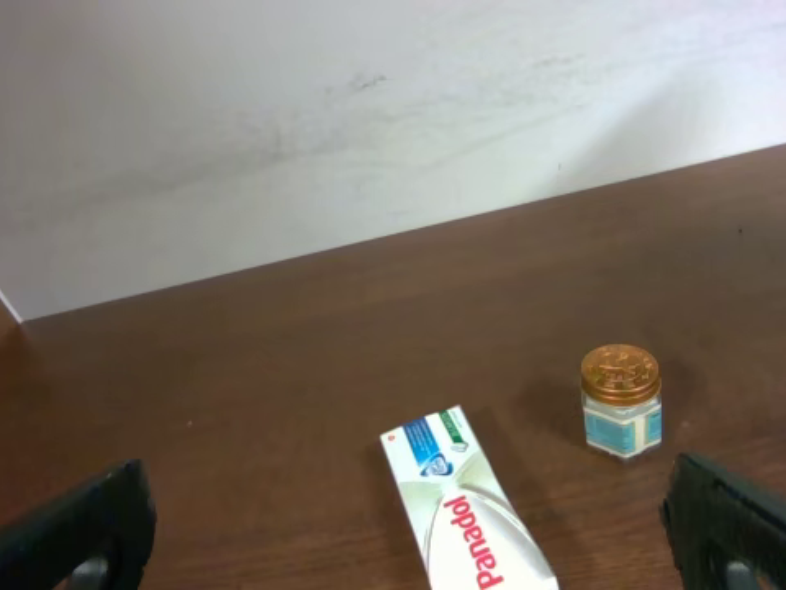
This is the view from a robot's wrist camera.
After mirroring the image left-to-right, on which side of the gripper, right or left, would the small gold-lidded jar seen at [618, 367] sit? left
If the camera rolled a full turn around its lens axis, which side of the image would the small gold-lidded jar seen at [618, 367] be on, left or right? right
